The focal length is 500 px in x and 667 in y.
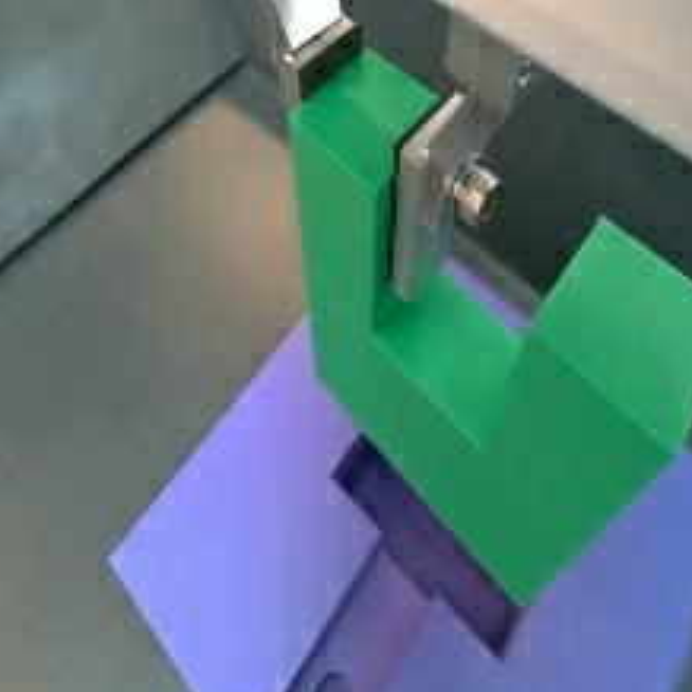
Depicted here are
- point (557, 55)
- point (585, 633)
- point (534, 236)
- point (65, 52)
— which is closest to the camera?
point (557, 55)

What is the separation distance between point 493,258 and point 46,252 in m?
0.359

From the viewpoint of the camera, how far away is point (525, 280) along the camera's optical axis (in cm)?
37.7

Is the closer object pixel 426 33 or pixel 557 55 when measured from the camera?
pixel 557 55

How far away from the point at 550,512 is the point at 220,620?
0.169 meters

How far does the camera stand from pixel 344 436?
27.2 centimetres

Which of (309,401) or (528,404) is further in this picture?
(309,401)

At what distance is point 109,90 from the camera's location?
1.389ft

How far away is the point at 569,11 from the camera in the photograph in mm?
65

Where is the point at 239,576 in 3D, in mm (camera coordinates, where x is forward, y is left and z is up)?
(244, 52, -84)

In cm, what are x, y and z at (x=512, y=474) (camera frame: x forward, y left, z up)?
(13.3, -4.4, -2.6)

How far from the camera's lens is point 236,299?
374 millimetres

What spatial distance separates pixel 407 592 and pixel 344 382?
116 mm

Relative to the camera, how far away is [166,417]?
1.105 feet

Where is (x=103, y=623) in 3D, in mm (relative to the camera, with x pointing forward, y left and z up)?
(286, 140, -120)

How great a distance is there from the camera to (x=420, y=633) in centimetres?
23.2

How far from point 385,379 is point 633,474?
0.077 m

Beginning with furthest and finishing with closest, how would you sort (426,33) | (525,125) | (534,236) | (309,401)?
(534,236)
(426,33)
(525,125)
(309,401)

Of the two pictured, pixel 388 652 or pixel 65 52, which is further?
pixel 65 52

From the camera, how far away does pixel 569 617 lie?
0.234 m

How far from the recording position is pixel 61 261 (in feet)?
1.286

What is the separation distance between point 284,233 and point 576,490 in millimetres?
316

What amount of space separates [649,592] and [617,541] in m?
0.020
